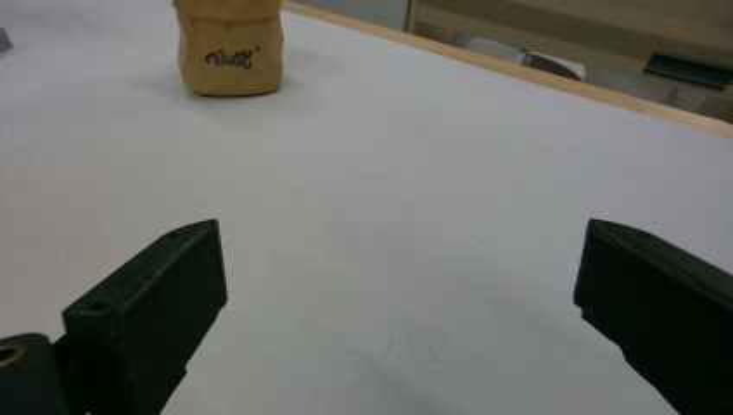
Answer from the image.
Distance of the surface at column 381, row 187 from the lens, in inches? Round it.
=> About 9 in from the camera.
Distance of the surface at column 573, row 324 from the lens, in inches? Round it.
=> About 7 in from the camera.
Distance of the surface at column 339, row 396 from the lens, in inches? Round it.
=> About 6 in from the camera.
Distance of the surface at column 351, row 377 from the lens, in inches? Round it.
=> About 6 in from the camera.
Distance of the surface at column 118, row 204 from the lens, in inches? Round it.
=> About 8 in from the camera.
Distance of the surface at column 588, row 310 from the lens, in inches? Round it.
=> About 4 in from the camera.
